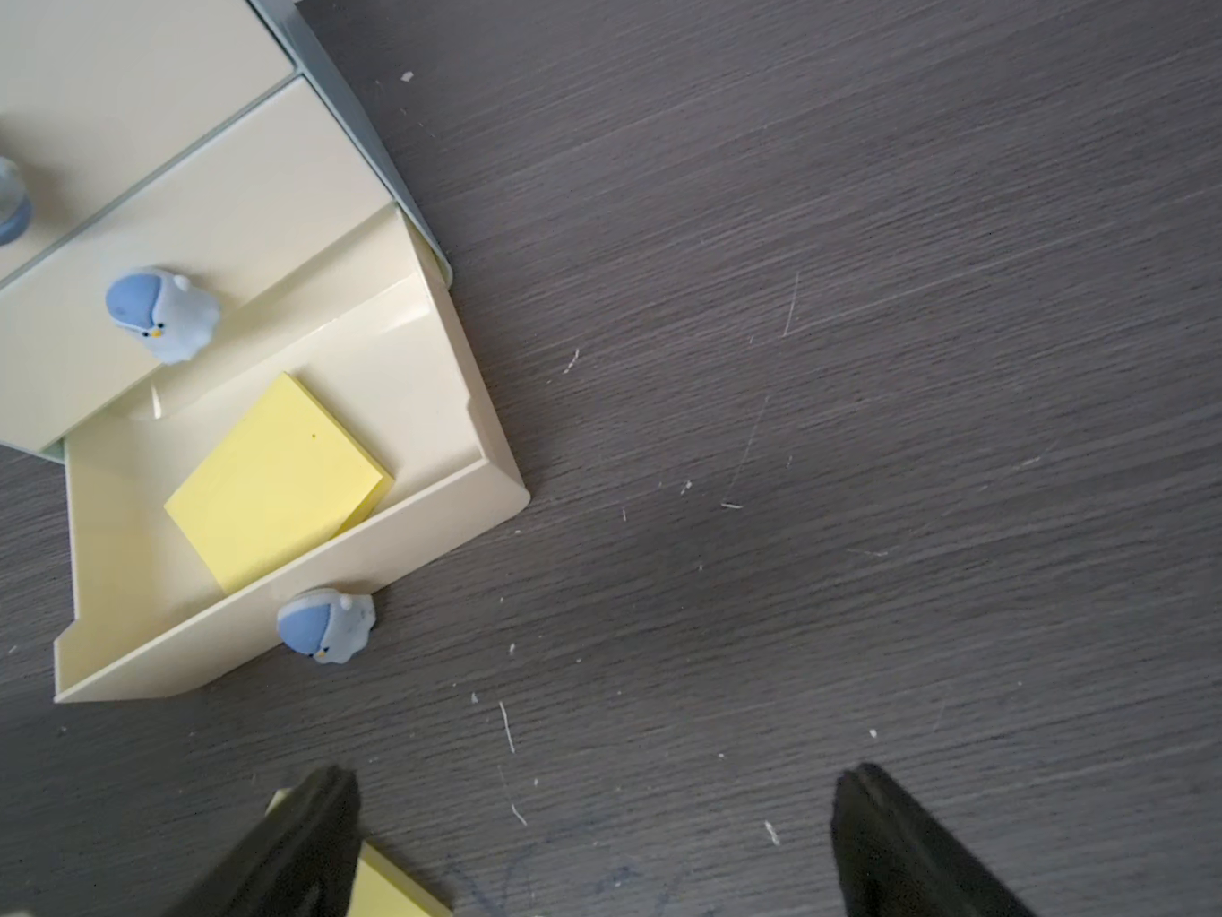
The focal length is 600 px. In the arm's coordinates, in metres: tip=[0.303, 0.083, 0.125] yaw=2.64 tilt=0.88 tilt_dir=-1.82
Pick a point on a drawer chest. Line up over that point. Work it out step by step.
Drawer chest: pixel (56, 74)
Where the gripper would land: (709, 749)
Offset right in the picture ≈ -0.133 m
Offset up in the picture ≈ 0.146 m
Picture right, in the arm's axes = (cos(yaw), sin(yaw)) = (cos(2.64), sin(2.64)) = (-0.877, 0.481)
Picture up, in the arm's axes = (-sin(yaw), cos(yaw)) = (-0.481, -0.877)
Move = offset right · picture right + offset up · picture up = -0.133 · (-0.877, 0.481) + 0.146 · (-0.481, -0.877) = (0.046, -0.192) m
Goal = tip + move = (0.303, 0.083) + (0.046, -0.192) = (0.349, -0.109) m
Distance to move = √(0.046² + (-0.192)²) = 0.197 m
Lined up already (within 0.02 m)? 0.197 ≥ 0.02, so no
